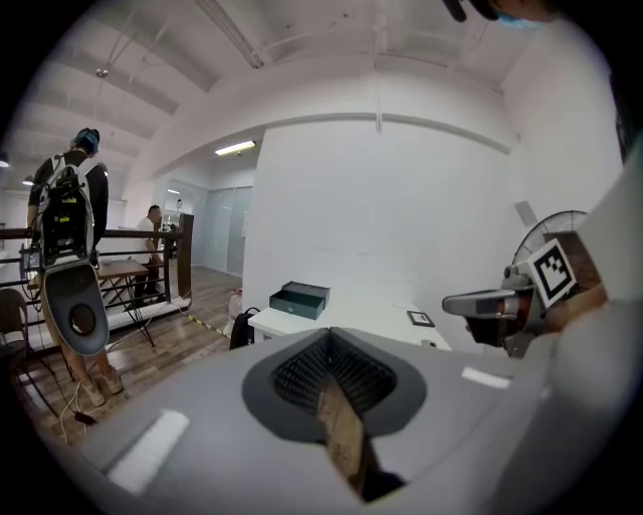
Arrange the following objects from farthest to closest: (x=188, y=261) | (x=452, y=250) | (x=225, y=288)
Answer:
(x=225, y=288) > (x=188, y=261) > (x=452, y=250)

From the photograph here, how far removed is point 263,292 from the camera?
1189 mm

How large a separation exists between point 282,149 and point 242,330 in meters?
1.49

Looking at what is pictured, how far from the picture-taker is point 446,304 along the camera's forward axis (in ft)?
0.60

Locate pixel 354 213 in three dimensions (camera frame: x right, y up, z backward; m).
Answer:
(0.208, 0.295, -1.012)

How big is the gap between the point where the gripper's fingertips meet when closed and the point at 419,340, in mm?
617

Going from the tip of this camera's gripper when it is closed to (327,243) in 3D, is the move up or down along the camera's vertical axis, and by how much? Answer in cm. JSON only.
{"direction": "up", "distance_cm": 14.2}

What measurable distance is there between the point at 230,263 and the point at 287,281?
2.98m

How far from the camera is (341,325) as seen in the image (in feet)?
1.97

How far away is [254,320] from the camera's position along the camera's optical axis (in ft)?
1.77

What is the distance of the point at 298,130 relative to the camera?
1078 mm

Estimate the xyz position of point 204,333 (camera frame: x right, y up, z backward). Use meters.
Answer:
(-1.259, -0.812, -1.248)

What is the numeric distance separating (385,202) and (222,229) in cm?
386.8

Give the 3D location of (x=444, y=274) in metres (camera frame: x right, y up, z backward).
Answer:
(0.837, -0.123, -0.887)

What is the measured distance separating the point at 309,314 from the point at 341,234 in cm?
60.3

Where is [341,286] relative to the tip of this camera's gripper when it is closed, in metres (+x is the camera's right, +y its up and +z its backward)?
(0.112, -0.156, -0.937)

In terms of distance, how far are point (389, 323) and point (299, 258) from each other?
0.74 m

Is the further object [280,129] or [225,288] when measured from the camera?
[225,288]

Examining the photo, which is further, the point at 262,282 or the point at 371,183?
the point at 262,282

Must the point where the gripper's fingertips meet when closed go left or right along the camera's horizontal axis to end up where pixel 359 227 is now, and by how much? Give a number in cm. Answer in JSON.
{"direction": "right", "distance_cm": 23.2}

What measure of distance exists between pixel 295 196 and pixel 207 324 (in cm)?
169.5

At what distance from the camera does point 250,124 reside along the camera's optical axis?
1125 millimetres

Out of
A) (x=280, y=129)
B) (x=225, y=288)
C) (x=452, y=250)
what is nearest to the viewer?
(x=452, y=250)

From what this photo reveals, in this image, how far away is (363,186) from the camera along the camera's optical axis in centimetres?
98.9

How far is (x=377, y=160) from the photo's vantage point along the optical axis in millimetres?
957

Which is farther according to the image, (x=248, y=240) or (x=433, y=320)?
(x=248, y=240)

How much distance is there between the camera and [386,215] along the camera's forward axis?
96.5cm
